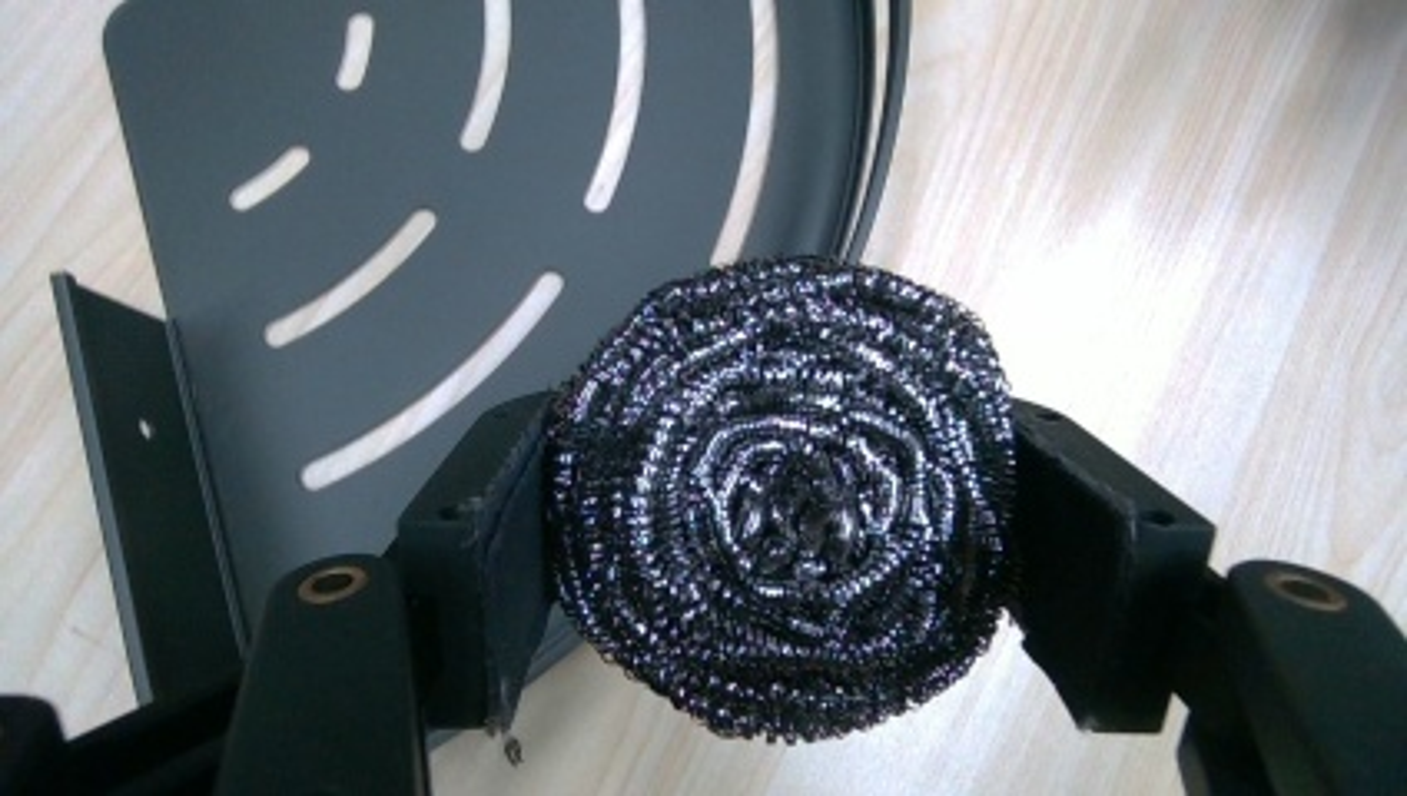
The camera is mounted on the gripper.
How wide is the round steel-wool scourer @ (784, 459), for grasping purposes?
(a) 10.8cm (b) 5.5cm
(b)
